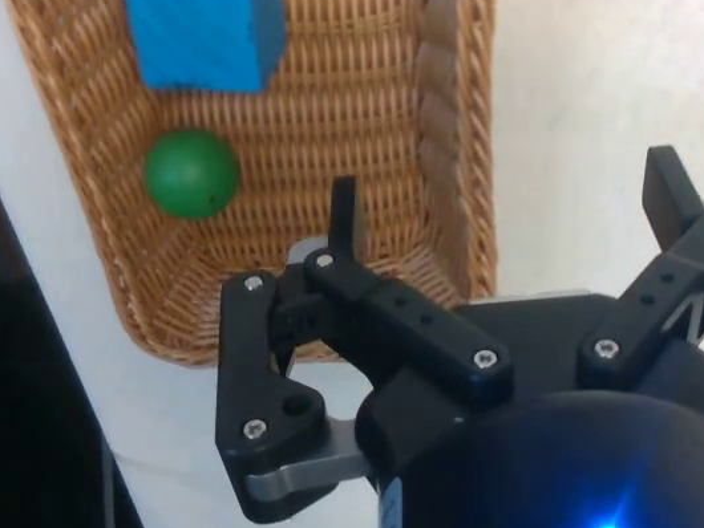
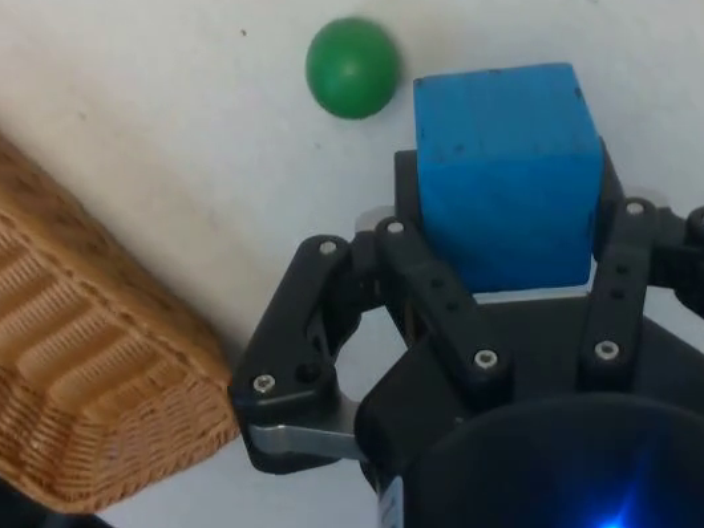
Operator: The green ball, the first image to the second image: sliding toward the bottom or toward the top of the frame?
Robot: toward the top
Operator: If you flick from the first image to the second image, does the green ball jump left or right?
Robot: right
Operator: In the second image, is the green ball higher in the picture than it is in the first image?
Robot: yes
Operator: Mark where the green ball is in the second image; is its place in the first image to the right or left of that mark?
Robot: left
